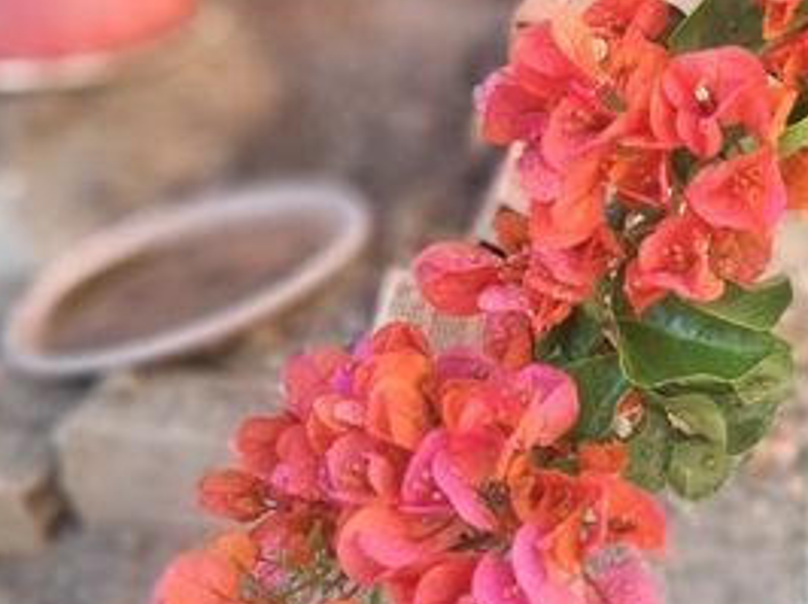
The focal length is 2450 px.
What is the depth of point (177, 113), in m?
2.27
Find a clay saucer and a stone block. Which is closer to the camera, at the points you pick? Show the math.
Clay saucer: at (183, 277), depth ≈ 194.9 cm
Stone block: at (153, 444), depth ≈ 165.1 cm
Comparison: 165.1 < 194.9
Closer: stone block
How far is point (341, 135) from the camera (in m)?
2.23
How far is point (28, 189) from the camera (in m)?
2.12
